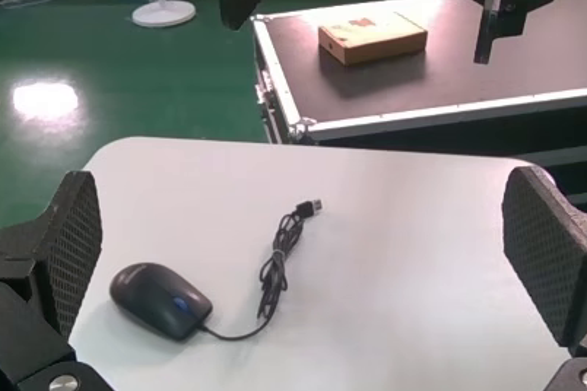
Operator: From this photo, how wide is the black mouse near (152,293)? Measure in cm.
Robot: About 5.7 cm.
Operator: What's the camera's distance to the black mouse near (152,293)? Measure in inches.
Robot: Somewhere near 25.1 in.
